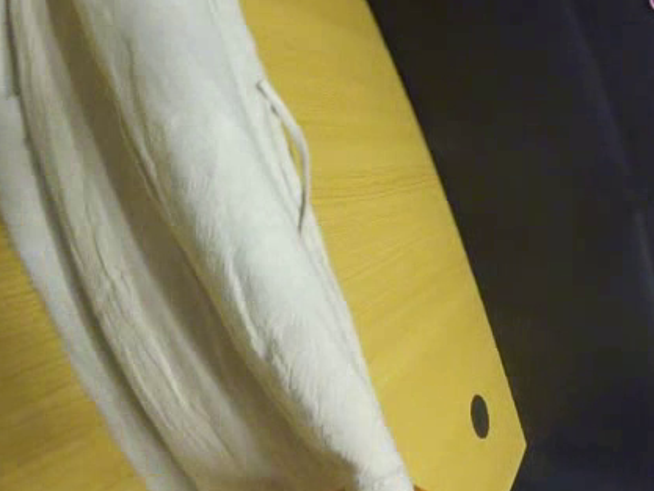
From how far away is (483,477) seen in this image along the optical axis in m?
0.499

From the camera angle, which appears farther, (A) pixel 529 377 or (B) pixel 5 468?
(A) pixel 529 377

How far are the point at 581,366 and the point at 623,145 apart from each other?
318 millimetres

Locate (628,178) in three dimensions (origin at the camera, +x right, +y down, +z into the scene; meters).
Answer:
(0.326, -0.089, 0.475)

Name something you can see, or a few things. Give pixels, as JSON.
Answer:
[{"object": "trousers", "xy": [151, 170]}]

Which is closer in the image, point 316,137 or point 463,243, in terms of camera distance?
point 316,137

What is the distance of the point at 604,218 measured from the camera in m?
0.505

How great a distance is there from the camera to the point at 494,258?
2.014 ft

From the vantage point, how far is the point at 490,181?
0.590m

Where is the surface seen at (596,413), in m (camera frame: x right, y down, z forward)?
(0.355, 0.250, 0.562)

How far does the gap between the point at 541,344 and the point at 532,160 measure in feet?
0.876

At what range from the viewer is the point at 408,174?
559 mm

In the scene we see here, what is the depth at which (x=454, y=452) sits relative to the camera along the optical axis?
1.485 ft

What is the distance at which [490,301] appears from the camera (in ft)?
2.079

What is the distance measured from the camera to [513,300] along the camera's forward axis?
2.005 feet

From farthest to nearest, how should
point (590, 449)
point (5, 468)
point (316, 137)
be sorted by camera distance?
point (590, 449), point (316, 137), point (5, 468)

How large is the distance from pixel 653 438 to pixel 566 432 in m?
0.128

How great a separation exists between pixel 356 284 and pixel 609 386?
40.2 cm
